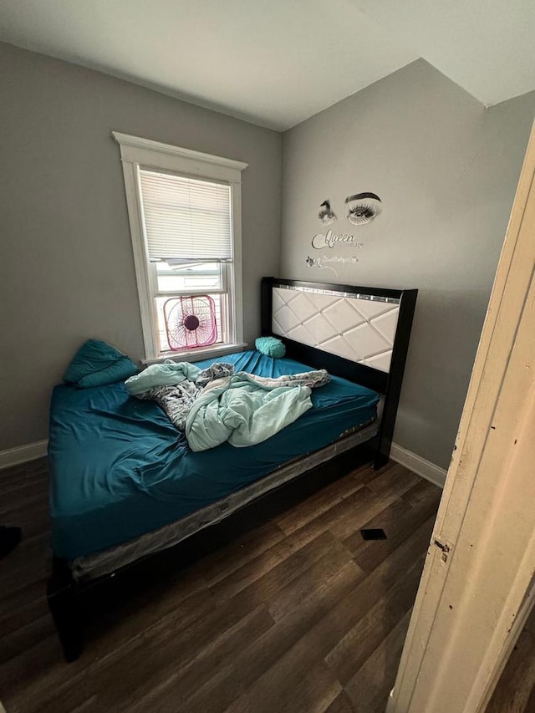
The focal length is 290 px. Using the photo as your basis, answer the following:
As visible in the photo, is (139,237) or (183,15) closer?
(183,15)

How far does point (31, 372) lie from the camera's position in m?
2.18

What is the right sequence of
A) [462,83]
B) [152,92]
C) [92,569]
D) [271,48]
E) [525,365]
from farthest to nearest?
[152,92]
[271,48]
[462,83]
[92,569]
[525,365]

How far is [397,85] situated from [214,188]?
155cm

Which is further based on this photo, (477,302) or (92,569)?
(477,302)

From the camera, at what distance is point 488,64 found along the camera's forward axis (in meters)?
1.31

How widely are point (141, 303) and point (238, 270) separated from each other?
99 centimetres

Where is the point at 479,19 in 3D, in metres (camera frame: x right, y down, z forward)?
(0.80, -1.28, 1.08)

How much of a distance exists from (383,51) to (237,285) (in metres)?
1.93

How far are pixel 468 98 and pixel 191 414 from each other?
7.94 feet

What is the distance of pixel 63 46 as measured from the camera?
5.74 ft

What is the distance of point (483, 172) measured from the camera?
5.47 feet

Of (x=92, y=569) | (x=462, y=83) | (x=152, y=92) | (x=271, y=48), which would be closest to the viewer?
(x=92, y=569)

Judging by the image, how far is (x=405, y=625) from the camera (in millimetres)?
1274

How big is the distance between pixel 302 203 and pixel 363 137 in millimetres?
729

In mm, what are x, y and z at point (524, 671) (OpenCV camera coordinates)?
(1025, 1257, 1141)

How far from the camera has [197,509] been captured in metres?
1.39

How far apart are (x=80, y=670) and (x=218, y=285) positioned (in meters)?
2.65

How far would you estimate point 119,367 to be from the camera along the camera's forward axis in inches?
92.1

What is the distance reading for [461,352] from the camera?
1.90m

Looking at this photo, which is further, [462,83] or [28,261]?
[28,261]

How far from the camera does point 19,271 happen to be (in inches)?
78.7

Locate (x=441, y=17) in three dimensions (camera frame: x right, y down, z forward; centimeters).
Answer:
(68, -132, 112)
